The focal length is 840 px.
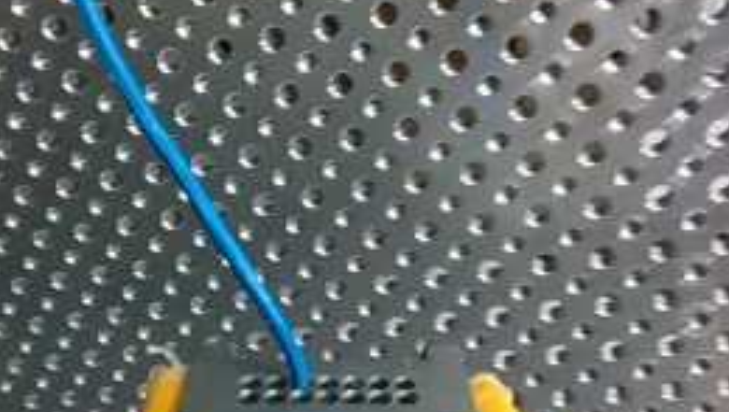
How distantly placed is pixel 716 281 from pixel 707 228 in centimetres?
2.1

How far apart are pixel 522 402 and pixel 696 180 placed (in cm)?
11.1

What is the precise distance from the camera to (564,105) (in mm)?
292

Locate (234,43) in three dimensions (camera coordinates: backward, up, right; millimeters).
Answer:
(-302, 57, -46)

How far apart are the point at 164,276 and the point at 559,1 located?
18.5 cm

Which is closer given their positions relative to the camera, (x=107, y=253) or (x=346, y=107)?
(x=346, y=107)

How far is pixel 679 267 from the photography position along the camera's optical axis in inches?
12.14

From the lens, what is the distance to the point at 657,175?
29.6cm

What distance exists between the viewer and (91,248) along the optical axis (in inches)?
13.66

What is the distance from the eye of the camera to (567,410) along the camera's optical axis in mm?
340

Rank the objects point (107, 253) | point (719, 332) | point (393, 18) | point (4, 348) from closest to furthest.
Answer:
point (393, 18) < point (719, 332) < point (107, 253) < point (4, 348)

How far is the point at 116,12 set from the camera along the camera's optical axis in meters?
0.305

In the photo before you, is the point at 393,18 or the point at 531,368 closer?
the point at 393,18

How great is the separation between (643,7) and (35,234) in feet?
0.814

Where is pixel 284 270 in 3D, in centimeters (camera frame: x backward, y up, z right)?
(-33.5, -2.6, -3.2)

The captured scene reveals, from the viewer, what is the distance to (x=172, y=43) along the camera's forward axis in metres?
0.306

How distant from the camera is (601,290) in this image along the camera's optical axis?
0.316 metres

